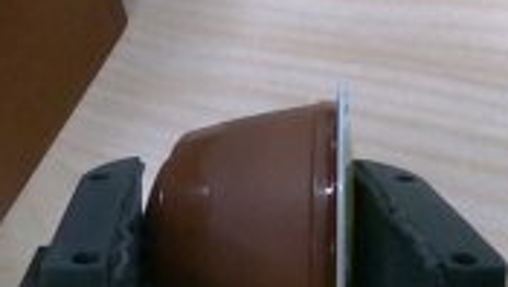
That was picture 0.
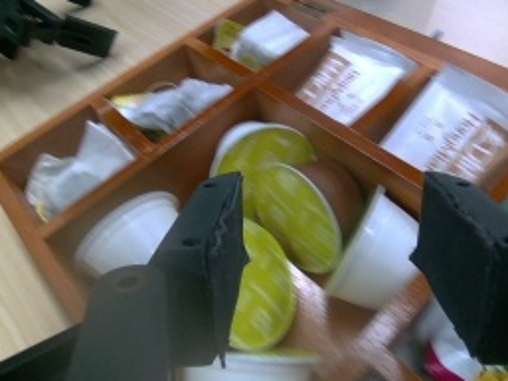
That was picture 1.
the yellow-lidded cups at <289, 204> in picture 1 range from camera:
18.7 centimeters.
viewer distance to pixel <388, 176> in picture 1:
17.4 centimeters.
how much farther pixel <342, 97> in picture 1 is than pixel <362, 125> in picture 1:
3.4 centimeters.
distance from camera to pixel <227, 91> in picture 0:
17.8 centimeters.
